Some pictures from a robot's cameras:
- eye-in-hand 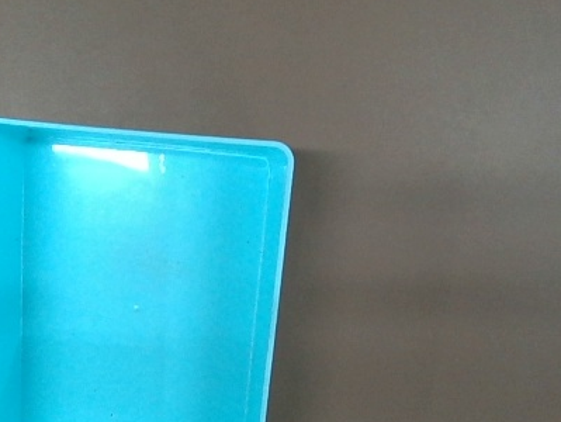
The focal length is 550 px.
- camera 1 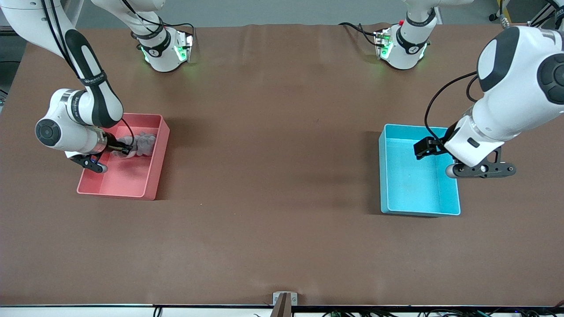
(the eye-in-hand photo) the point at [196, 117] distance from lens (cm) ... 48.1
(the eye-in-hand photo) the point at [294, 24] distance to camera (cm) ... 48.0
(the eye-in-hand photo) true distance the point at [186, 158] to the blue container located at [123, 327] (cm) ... 16.7
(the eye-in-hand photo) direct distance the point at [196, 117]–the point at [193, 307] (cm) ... 17.1
